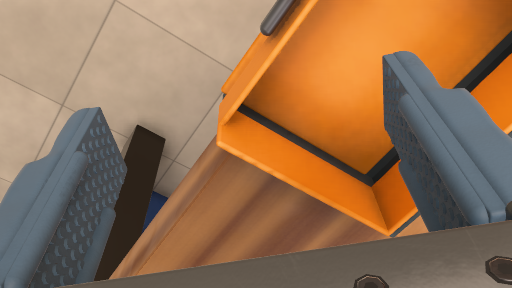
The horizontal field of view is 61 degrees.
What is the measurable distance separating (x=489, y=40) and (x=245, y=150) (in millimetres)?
133

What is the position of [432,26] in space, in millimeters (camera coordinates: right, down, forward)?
(85, -57, 211)

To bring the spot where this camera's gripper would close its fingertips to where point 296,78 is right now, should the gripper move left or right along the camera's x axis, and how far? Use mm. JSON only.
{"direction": "right", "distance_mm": 24}

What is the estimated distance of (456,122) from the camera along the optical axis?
10.3 centimetres

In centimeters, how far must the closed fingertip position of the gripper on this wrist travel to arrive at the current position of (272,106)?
8.1

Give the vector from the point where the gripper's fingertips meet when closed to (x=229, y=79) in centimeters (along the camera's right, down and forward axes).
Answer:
(-1.0, -2.3, 7.1)

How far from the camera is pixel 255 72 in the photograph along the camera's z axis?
0.608 feet

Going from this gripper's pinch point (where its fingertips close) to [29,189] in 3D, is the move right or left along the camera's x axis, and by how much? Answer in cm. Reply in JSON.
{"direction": "left", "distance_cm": 5.5}

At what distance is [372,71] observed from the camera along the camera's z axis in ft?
0.733

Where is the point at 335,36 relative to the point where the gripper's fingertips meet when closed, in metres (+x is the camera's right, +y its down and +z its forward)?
(0.042, -0.042, 0.059)

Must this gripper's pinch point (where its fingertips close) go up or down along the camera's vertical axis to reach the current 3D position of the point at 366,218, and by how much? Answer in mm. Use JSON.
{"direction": "down", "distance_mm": 46}

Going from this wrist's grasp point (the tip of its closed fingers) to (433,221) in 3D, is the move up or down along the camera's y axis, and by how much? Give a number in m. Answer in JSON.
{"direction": "down", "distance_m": 0.029}

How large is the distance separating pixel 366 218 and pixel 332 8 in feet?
0.334

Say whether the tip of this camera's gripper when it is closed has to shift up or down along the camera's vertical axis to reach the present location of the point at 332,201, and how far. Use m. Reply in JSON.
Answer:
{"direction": "down", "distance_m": 0.037}

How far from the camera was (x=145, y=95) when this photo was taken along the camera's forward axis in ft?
3.406

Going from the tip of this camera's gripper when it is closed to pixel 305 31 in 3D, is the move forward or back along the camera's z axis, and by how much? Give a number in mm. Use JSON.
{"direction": "forward", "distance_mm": 57}

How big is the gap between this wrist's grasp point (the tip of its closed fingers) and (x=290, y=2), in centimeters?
5.4

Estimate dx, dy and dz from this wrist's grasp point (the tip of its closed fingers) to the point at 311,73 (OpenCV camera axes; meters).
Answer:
(0.032, -0.026, 0.070)

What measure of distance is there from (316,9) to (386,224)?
11.1cm

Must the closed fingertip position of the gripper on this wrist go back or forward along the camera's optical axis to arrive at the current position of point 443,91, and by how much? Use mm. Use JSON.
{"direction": "back", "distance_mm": 38}
